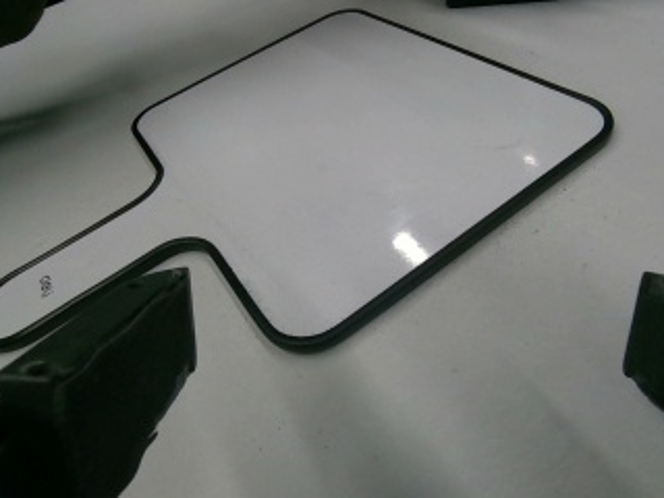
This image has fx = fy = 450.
1. Estimate how far from the lens the spot at (x=212, y=235) is.
188 mm
2. please estimate depth for the spot at (x=604, y=86)
190 mm
3. So how far away from us is the spot at (x=318, y=320) in this picture?
148 mm
4. So how far away from us is the spot at (x=343, y=303) in this picture?
150 mm
5. How far is the spot at (x=318, y=320) away from the spot at (x=343, y=303)?
10 mm
6. I'd like the distance from the camera to the spot at (x=380, y=23).
272 mm
7. What distance separates the spot at (x=225, y=285) from the camera?
171 mm
8. Does the spot at (x=324, y=189) fall at a range of less than 110 mm from the camera? Write 1 for yes and 0 for no.
0
